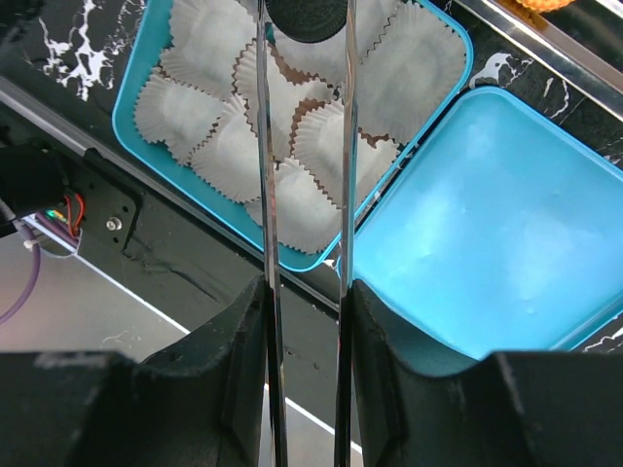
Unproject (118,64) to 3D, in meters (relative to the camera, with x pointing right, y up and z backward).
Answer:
(-0.165, 0.145, -0.316)

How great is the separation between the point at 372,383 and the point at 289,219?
22.8 centimetres

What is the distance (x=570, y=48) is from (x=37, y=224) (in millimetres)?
509

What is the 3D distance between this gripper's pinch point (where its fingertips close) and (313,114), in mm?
151

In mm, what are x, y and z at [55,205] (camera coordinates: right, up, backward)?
(-254, 31, -369)

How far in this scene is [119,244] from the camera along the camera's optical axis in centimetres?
38.4

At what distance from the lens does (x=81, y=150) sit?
0.360 m

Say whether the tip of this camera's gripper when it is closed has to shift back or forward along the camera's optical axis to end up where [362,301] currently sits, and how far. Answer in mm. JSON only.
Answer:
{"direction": "back", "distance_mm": 34}

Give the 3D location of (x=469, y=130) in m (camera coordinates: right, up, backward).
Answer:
(0.105, 0.073, -0.259)

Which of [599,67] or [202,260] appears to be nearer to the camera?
[599,67]

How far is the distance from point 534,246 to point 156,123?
298 mm

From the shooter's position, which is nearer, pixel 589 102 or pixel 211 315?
pixel 589 102

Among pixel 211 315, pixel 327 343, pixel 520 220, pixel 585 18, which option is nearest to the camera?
pixel 585 18

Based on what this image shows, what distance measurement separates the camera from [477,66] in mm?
245

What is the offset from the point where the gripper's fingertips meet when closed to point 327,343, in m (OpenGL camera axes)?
(0.013, -0.082, -0.216)

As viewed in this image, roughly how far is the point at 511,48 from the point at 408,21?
0.068 meters

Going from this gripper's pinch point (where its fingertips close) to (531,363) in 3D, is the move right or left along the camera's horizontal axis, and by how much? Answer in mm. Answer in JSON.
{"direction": "right", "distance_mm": 21}

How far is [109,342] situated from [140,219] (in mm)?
187

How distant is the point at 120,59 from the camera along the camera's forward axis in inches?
12.37

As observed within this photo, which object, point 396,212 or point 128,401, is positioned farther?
point 396,212

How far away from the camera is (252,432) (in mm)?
89

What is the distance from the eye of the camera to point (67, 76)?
0.334m

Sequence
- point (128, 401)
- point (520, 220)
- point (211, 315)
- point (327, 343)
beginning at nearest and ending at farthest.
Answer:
point (128, 401) → point (520, 220) → point (327, 343) → point (211, 315)

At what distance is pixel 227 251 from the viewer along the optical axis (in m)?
0.357

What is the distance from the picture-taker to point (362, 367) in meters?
0.099

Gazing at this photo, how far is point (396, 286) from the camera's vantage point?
32.1 centimetres

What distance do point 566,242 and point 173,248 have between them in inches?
13.14
